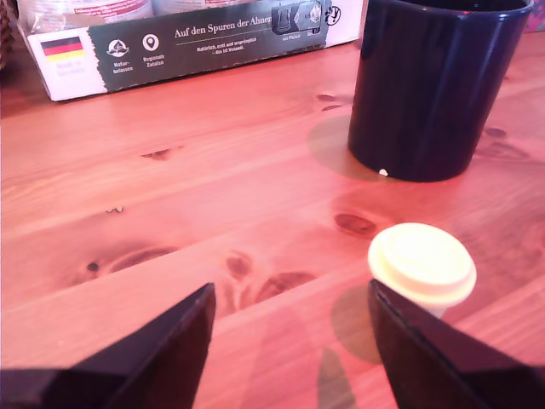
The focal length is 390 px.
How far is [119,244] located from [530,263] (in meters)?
0.205

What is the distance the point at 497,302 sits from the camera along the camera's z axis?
0.570 ft

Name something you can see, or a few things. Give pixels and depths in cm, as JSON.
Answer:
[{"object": "desk", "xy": [170, 205], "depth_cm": 22.1}]

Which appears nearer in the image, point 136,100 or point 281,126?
point 281,126

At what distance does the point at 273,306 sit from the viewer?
0.172m

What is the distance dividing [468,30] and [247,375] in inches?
7.13

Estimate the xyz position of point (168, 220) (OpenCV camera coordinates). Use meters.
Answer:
(-0.057, 0.009, 0.213)

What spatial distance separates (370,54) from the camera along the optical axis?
0.216 m

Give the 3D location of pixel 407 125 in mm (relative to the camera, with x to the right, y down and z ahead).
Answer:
(77, -45, 220)

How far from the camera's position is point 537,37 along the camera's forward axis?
1.445 feet

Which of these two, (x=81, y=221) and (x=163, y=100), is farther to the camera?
(x=163, y=100)

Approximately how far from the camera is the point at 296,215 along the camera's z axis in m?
0.216

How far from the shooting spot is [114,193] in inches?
9.02

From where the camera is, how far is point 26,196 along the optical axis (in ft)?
0.742

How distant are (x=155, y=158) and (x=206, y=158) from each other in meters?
0.034

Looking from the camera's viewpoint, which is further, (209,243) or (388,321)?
(209,243)

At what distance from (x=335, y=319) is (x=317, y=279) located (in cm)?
2.2

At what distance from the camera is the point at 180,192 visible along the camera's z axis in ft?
0.757
